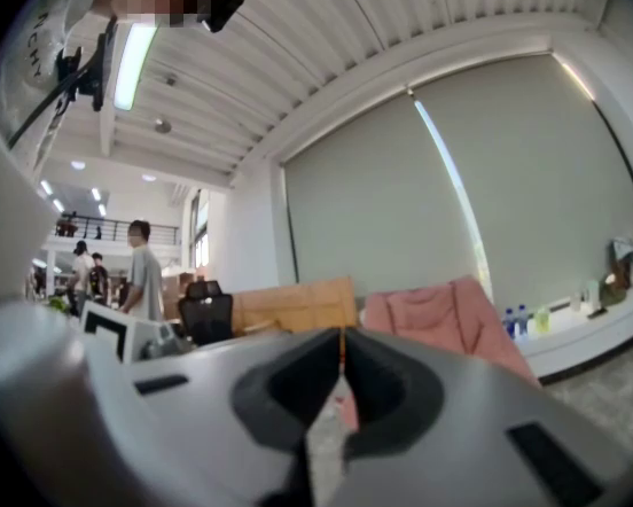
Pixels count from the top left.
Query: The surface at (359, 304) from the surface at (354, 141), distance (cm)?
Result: 151.1 cm
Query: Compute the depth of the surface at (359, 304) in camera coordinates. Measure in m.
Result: 1.322 m
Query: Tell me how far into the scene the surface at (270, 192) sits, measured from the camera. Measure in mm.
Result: 1925 mm
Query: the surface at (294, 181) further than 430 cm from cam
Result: no
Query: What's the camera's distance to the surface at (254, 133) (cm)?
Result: 192.2 cm
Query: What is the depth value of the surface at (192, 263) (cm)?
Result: 543.9 cm
